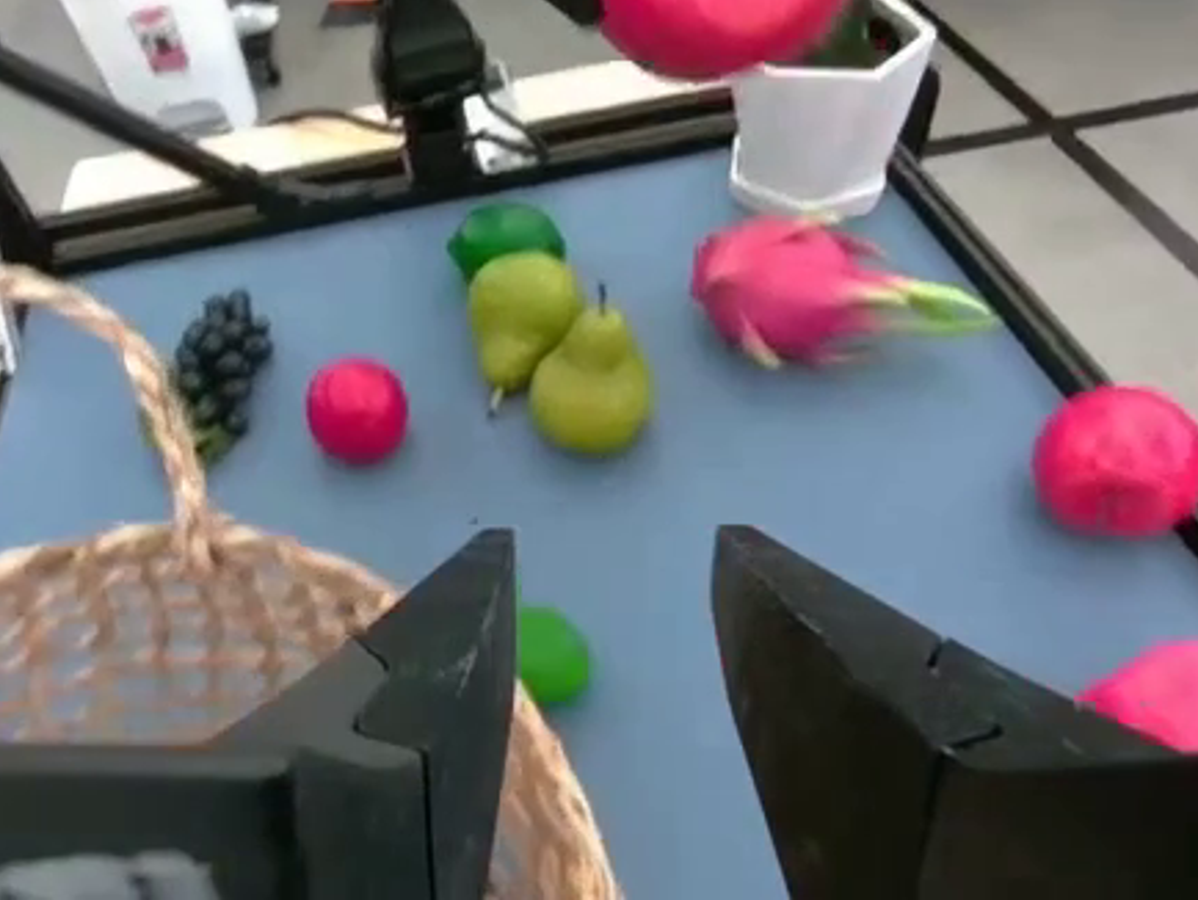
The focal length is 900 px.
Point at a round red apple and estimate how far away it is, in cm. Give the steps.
Pixel: (360, 407)
Edge pixels: (357, 360), (357, 462)
Size in pixels = 462 - 360 = 102 px
Real size: about 6.5 cm
Distance = focal length * real size / size in pixels = 900 * 6.5 / 102 = 57.4 cm
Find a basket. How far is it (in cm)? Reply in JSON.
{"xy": [194, 597], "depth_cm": 36.2}
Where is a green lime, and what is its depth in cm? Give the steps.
Pixel: (550, 639)
Edge pixels: (553, 611), (553, 702)
Size in pixels = 702 - 611 = 91 px
Real size: about 4.5 cm
Distance = focal length * real size / size in pixels = 900 * 4.5 / 91 = 44.5 cm
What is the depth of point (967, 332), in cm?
56.6
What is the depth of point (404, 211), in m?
0.78
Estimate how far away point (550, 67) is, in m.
2.60
